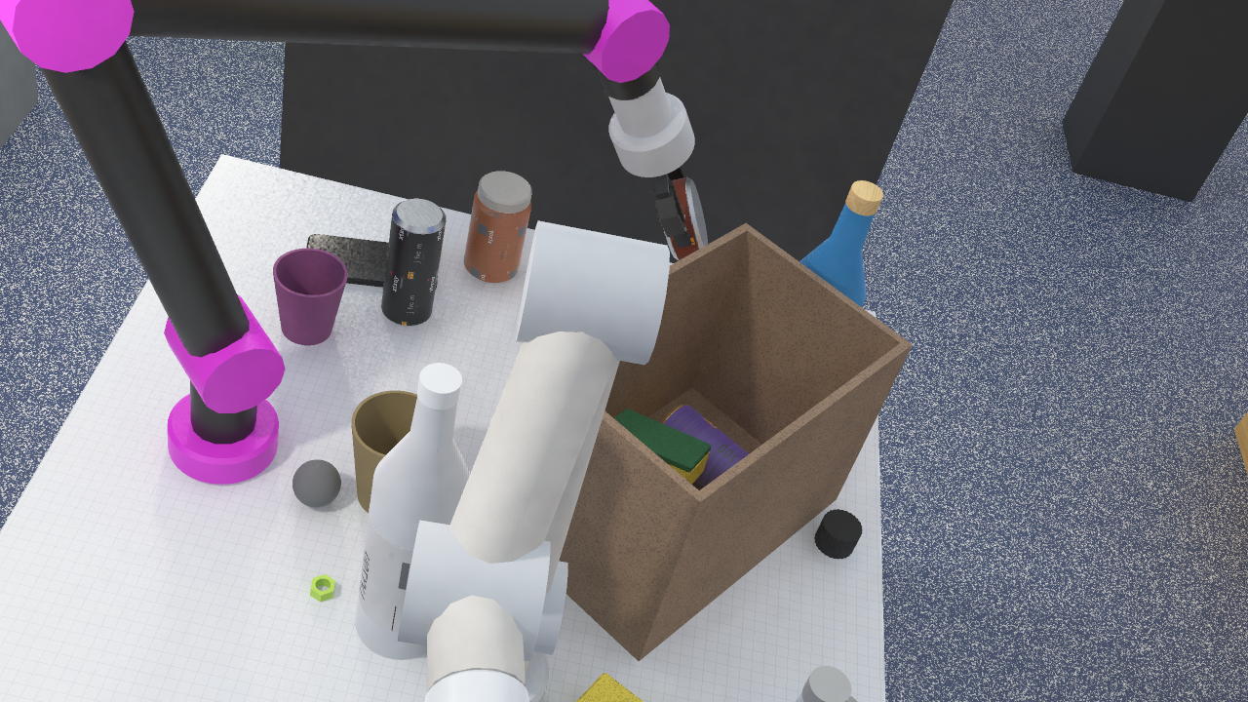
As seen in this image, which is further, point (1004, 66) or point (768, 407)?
point (1004, 66)

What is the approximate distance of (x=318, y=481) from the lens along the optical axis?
1216mm

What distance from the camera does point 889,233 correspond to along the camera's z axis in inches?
116.70

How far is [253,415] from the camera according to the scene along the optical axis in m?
1.234

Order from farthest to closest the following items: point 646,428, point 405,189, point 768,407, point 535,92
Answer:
point 405,189
point 535,92
point 768,407
point 646,428

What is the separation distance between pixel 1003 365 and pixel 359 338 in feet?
5.482

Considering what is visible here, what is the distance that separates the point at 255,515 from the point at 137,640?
15.6 cm

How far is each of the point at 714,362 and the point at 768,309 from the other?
0.109 meters

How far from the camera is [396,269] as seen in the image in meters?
1.380

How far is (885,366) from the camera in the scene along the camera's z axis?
47.69 inches

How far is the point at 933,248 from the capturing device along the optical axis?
295.9cm

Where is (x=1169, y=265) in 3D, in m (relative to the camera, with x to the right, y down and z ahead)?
(1.229, -0.192, 3.101)

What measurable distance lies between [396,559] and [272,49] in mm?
2163

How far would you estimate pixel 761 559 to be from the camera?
51.35 inches

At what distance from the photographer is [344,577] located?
1.196m

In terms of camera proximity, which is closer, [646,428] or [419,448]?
[419,448]

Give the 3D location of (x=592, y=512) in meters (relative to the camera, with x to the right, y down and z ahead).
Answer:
(-0.027, 0.135, 1.152)
